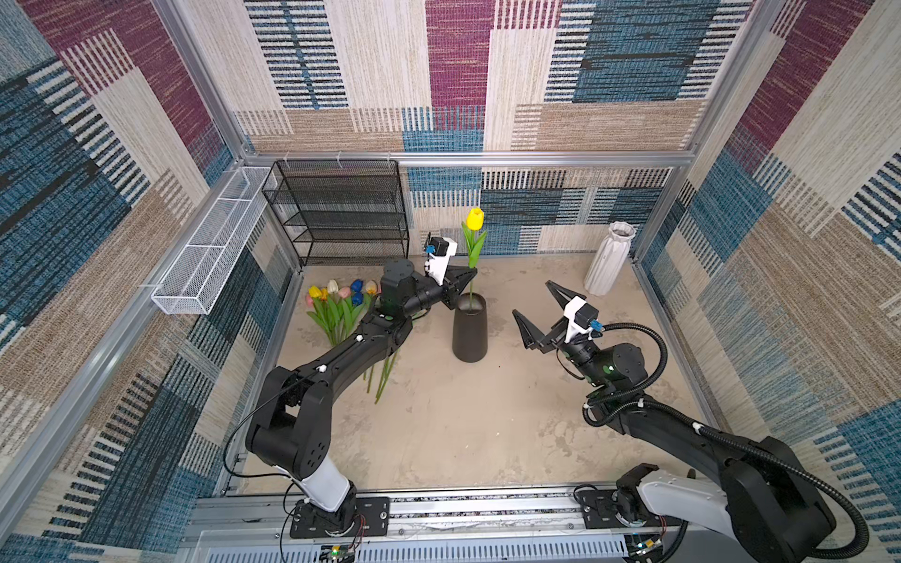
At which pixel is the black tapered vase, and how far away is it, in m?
(469, 331), 0.942 m
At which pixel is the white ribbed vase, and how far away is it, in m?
(604, 270), 1.046 m
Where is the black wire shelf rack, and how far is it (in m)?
(332, 212), 1.122 m
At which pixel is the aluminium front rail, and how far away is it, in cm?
(423, 515), 75.7 cm
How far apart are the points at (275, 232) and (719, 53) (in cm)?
126.7
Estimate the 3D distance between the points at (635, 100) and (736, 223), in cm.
38.6
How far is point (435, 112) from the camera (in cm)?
89.4
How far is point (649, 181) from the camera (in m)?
1.08
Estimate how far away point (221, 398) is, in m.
0.85
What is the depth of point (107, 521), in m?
0.57
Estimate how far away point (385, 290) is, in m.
0.65
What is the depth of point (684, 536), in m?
0.72
